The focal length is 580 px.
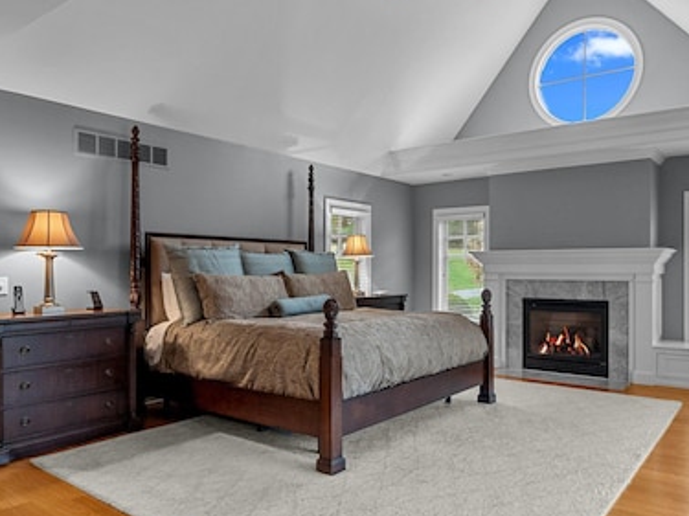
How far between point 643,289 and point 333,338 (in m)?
4.08

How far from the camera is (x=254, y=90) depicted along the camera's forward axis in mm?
5223

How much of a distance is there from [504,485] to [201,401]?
2.20 metres

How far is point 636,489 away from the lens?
2.97 meters

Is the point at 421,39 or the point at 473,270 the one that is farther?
the point at 473,270

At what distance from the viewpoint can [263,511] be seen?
2760 millimetres

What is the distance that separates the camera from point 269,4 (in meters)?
4.48

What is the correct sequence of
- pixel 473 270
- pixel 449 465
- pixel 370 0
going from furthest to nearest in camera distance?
pixel 473 270 → pixel 370 0 → pixel 449 465

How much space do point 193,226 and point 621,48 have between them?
4911 millimetres

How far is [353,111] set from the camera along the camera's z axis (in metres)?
6.13

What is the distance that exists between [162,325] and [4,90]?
2.00 meters

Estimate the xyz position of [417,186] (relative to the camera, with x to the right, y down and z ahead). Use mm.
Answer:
(1073, -1016, 8290)

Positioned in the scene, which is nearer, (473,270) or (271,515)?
(271,515)

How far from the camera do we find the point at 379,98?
616 centimetres

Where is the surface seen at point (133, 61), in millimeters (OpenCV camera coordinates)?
(-1534, -1432, 4432)

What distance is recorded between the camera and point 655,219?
6029mm

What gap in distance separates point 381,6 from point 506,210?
9.71 feet

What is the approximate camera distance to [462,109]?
23.5 feet

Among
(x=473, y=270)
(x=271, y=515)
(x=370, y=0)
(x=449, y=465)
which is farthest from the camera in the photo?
(x=473, y=270)

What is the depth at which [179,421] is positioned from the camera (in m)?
4.52

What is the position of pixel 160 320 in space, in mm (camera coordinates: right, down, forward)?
(-1545, 539, 4990)

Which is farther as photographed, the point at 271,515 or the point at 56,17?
the point at 56,17

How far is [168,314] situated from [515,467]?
3016mm
